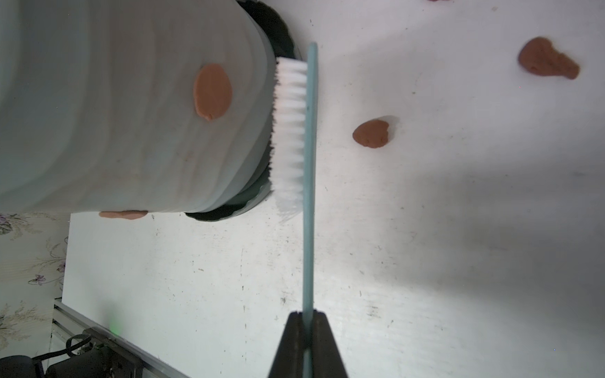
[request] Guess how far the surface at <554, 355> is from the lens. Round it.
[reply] 5 inches
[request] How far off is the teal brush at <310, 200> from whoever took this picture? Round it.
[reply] 4 inches
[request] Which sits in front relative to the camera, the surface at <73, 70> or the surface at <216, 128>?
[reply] the surface at <73, 70>
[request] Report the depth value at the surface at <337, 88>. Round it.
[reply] 8 inches
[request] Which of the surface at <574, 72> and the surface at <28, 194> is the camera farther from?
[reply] the surface at <574, 72>
